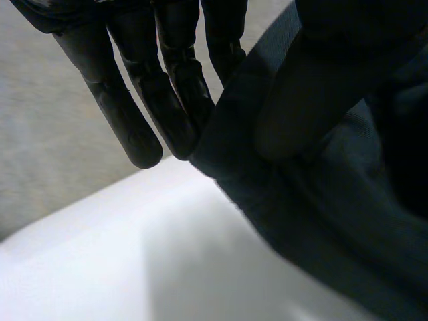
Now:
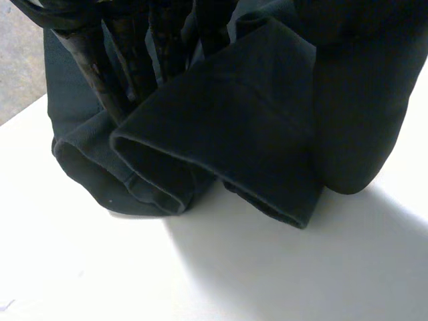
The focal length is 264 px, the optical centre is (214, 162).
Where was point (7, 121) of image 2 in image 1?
[74, 203]
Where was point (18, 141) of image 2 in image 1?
[82, 240]
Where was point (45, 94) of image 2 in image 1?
[122, 179]
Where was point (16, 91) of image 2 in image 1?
[94, 172]
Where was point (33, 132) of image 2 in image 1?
[102, 232]
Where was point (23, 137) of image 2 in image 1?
[90, 235]
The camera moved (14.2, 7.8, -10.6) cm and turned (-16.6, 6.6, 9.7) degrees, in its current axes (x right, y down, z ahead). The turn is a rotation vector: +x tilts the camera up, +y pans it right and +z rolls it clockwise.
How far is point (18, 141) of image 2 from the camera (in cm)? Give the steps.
Same point in image 1: (82, 240)
Lens distortion: small
Without the rotation = (82, 240) rotated by (16.6, -6.6, -9.7) degrees = (59, 188)
Parallax in y = 188 − 141 = 47 px
Pixels from centre = 188 − 162 = 26 px
Depth = (focal length × move down − pixels from centre × move ahead) / parallax = (264 × 7.8 − 26 × (-10.6)) / 47 = (2059.2 − (-275.6)) / 47 = 2334.8 / 47 = 49.7 cm
